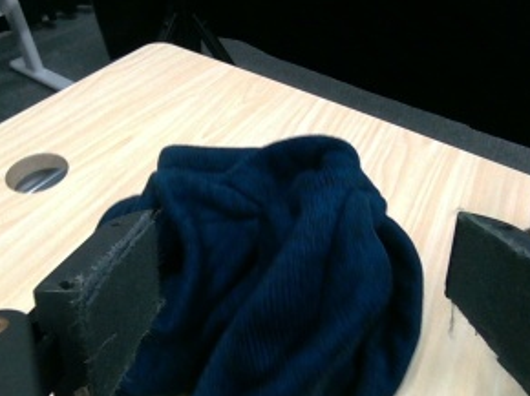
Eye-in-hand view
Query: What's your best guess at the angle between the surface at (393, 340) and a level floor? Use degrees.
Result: 29°
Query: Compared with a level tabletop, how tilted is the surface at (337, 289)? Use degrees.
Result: 52°
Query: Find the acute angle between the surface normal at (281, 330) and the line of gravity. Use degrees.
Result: 59°
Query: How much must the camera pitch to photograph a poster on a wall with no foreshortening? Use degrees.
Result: 46°
